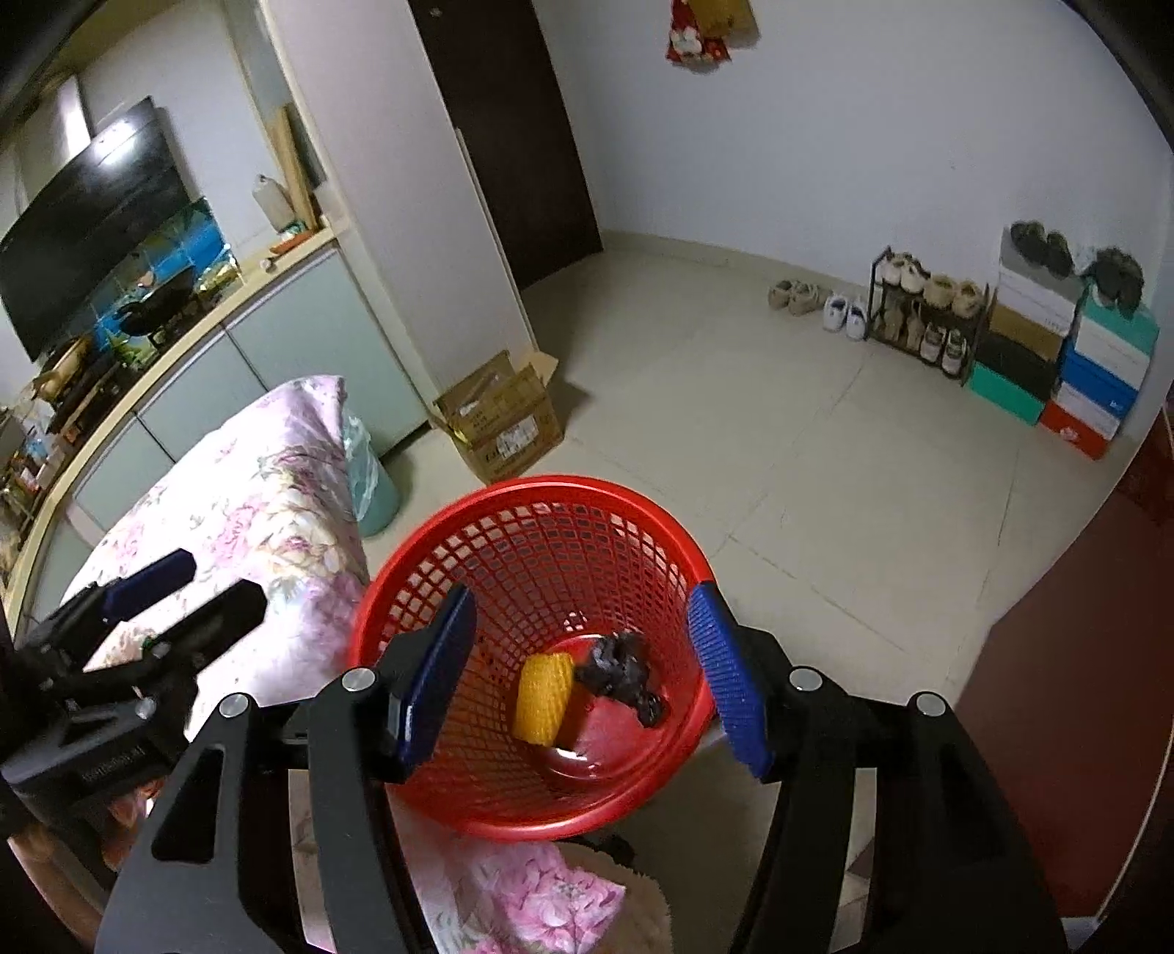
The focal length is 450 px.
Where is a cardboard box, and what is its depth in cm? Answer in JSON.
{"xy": [507, 426], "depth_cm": 114.6}
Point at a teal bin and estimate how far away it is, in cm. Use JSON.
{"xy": [375, 478], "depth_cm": 116.0}
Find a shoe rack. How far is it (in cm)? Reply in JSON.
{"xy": [925, 316], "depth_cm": 106.6}
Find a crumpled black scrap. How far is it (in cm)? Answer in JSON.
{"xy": [624, 672], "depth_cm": 31.0}
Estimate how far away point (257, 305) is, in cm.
90.3
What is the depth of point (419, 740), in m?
0.068
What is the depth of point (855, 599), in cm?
79.4
